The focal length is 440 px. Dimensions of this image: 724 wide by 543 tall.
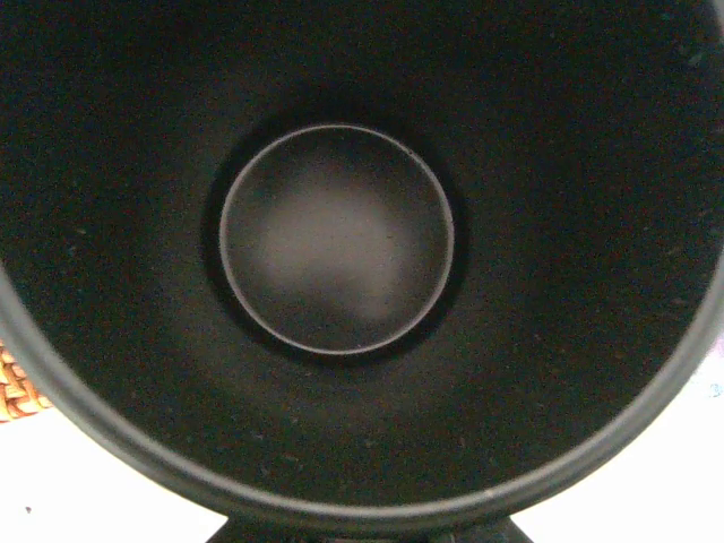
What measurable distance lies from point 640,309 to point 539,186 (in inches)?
1.55

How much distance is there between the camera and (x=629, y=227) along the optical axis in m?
0.067

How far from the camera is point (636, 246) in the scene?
0.065 meters

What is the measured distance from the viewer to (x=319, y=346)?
0.135m

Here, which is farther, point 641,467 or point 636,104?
point 641,467

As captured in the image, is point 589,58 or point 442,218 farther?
point 442,218

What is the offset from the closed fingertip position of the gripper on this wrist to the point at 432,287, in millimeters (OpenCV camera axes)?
(20, -29, 38)

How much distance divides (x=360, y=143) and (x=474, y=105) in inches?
1.80

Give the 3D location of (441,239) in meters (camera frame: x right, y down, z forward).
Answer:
(0.025, -0.010, 0.135)

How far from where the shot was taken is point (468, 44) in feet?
0.277

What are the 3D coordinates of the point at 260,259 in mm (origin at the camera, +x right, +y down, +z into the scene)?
(-30, -4, 134)

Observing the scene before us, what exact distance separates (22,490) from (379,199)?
0.135 m

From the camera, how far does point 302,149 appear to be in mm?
135

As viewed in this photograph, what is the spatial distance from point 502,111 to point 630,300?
49mm

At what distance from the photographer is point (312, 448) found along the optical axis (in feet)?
0.205

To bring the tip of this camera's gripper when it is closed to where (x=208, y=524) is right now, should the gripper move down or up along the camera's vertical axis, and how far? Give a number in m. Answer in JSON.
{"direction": "down", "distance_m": 0.043}

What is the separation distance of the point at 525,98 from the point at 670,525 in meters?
0.155

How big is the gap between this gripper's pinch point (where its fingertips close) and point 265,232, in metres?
0.067

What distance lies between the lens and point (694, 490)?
152mm

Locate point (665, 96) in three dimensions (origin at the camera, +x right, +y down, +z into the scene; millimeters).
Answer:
(41, -24, 59)

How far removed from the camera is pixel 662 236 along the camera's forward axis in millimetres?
60

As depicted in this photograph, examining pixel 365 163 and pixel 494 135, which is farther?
pixel 365 163

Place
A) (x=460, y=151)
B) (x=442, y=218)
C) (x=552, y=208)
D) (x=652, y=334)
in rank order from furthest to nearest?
(x=442, y=218) > (x=460, y=151) > (x=552, y=208) > (x=652, y=334)

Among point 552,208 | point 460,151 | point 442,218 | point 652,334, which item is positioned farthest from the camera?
point 442,218

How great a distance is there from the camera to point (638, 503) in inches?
5.89

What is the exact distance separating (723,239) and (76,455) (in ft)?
0.526

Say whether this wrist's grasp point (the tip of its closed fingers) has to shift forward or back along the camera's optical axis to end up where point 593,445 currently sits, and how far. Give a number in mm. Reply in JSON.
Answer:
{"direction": "back", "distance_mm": 47}
